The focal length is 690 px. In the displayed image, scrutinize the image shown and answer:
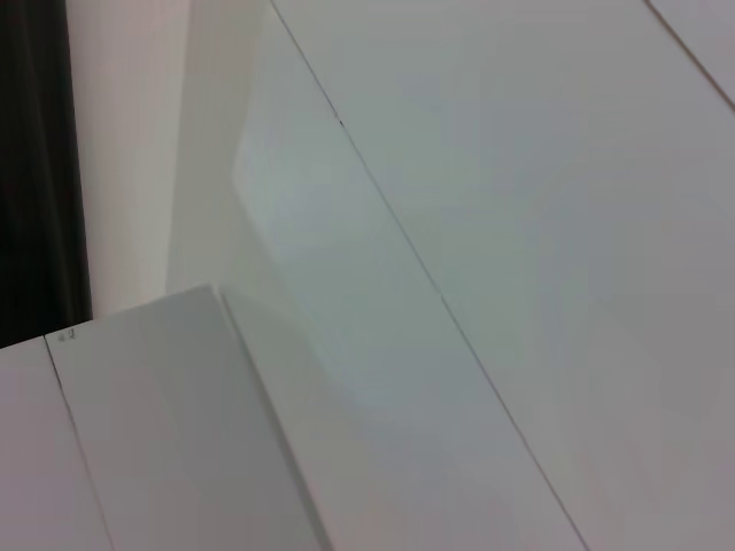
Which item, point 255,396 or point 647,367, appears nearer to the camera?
point 647,367

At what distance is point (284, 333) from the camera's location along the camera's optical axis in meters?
1.217

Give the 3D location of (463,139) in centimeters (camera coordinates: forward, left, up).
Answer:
(63.2, -8.0, 12.6)

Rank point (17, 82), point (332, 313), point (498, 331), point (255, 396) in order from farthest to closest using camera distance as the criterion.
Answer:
point (17, 82) → point (255, 396) → point (332, 313) → point (498, 331)

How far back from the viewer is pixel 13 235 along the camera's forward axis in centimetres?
328.0

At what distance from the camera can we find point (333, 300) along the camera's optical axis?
37.46 inches

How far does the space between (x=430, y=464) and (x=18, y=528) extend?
89.3 centimetres

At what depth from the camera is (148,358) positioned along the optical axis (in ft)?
4.830

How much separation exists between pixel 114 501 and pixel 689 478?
113.7 centimetres

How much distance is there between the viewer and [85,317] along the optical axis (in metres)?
3.407

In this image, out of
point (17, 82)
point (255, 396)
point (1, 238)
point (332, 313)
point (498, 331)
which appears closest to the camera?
point (498, 331)

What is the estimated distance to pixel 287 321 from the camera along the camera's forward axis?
1177mm

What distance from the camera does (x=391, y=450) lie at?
3.047 ft

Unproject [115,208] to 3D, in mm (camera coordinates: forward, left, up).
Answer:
(2213, 822, 220)

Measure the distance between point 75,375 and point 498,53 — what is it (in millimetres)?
1194

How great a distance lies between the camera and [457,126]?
635mm

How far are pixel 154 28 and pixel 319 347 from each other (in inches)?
30.31

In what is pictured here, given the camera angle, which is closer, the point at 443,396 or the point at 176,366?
the point at 443,396

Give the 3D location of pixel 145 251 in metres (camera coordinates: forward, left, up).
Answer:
(2.005, 0.661, 0.075)

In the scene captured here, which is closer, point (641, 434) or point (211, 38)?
point (641, 434)

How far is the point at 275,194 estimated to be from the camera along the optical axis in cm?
102.1

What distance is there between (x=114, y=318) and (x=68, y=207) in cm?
145.8

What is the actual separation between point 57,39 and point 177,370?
1.327m
